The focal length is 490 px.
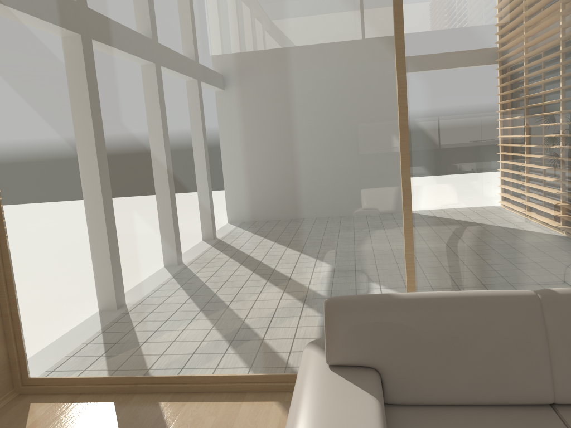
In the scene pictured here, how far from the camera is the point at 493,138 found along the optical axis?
8.90ft

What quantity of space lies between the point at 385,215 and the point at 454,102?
733 mm

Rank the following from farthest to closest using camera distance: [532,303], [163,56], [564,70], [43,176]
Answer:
[43,176] > [163,56] > [564,70] > [532,303]

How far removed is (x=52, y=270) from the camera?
126 inches

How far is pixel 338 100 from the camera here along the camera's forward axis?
2815 mm

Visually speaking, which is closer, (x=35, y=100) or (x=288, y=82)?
(x=288, y=82)

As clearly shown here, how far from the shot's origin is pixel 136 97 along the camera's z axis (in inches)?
117

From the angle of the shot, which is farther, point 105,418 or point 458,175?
point 105,418

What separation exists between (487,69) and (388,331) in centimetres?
155

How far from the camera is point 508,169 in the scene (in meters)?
2.73

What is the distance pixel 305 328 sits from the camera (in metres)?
3.04

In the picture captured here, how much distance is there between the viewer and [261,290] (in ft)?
9.98

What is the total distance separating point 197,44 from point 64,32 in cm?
82

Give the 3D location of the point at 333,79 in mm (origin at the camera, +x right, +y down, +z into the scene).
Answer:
(273, -760, 2802)

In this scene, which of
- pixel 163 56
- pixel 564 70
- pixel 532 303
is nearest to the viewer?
pixel 532 303

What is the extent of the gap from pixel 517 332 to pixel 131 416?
2.21 m

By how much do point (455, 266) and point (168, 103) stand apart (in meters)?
1.93

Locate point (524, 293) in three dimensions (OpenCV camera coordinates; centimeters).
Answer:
(99, 33, 205)

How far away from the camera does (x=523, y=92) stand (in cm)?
266

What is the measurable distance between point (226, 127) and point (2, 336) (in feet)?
6.69

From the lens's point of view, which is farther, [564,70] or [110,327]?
[110,327]

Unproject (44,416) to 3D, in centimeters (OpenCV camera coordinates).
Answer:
(-148, 124, 302)

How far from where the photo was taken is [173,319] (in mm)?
3147
